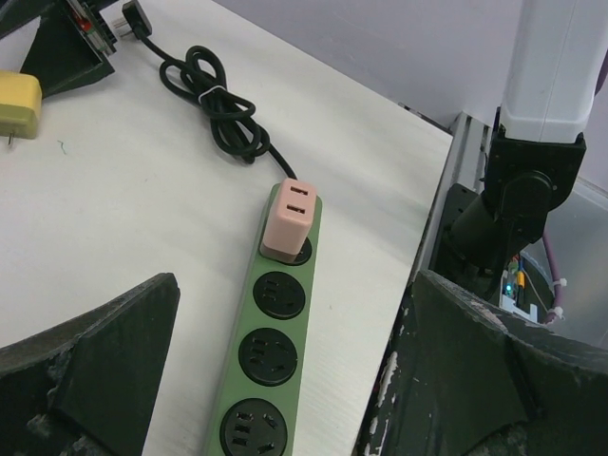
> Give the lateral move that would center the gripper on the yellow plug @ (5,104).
Left 0.22 m
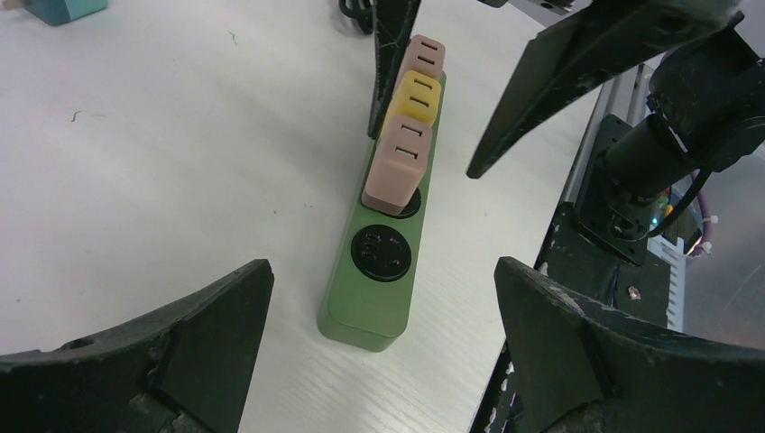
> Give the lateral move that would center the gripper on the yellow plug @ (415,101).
Right 0.02 m
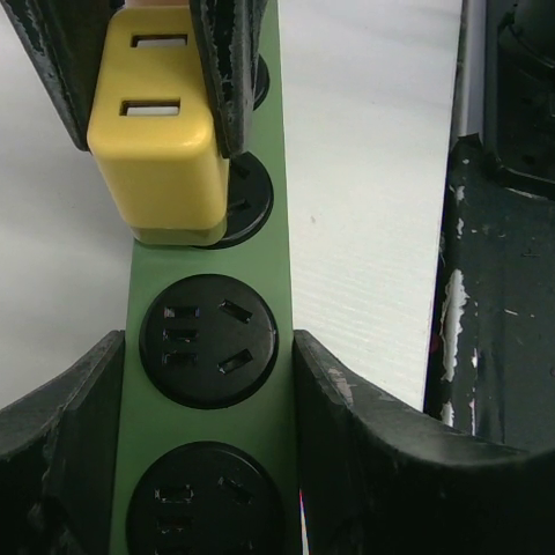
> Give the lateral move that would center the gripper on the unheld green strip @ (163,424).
Left 0.01 m
